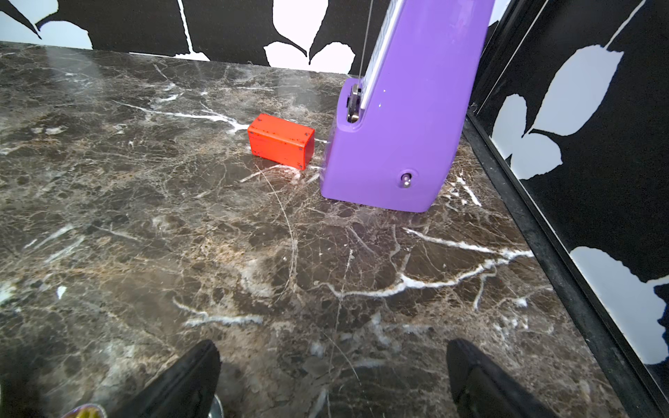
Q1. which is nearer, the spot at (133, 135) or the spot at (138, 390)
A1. spot at (138, 390)

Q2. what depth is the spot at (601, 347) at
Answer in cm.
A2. 18.8

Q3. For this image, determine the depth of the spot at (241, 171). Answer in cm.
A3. 22.8

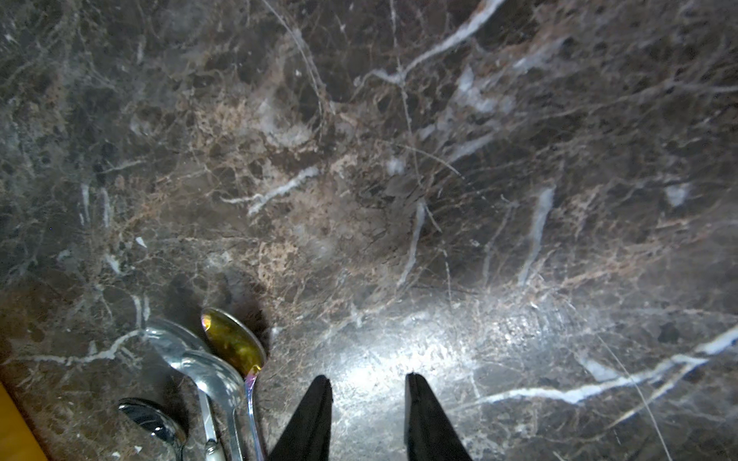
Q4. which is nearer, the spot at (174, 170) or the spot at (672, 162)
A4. spot at (672, 162)

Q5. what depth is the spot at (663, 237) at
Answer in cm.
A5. 10.6

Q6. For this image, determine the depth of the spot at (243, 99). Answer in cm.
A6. 13.5

